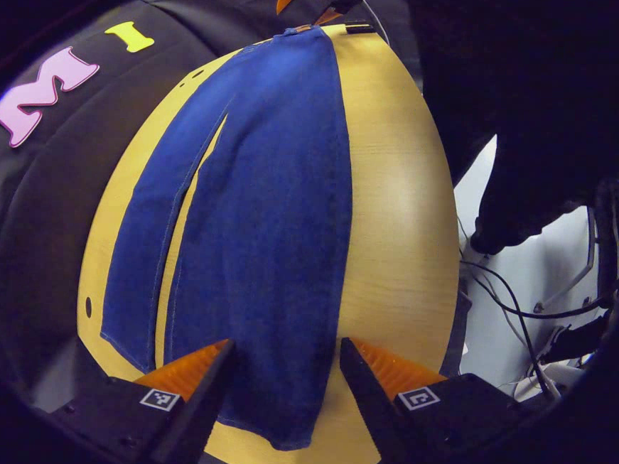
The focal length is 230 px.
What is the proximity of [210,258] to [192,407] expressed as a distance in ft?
0.53

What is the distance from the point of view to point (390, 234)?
159 millimetres

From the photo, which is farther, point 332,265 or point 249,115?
point 249,115

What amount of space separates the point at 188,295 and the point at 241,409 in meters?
0.14

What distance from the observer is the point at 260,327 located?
0.16 m

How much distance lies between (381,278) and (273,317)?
3.38 inches

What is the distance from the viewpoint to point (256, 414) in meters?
0.13

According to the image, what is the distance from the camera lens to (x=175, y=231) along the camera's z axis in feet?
0.77

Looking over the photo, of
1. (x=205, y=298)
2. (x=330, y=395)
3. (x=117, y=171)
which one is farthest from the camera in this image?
(x=117, y=171)

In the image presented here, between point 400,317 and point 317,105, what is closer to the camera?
point 400,317

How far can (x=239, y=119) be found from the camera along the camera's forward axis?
259 millimetres

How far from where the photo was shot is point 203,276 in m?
0.20

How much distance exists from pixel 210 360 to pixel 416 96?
0.33 metres

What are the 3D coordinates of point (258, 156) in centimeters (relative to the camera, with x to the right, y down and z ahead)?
(-5.3, -9.3, 22.7)

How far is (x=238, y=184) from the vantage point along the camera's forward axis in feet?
0.73

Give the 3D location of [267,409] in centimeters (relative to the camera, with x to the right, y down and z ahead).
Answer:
(-3.1, 16.6, 13.1)

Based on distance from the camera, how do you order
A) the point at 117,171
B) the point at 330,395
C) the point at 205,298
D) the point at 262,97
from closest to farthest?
the point at 330,395 < the point at 205,298 < the point at 262,97 < the point at 117,171

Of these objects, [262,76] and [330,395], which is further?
[262,76]

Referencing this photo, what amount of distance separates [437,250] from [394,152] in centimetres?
10.1

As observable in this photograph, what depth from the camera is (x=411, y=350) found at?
0.419 feet

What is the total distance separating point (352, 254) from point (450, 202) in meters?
0.09

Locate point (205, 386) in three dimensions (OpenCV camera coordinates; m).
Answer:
(-0.048, 0.084, 0.076)

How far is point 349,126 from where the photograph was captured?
20.5 centimetres
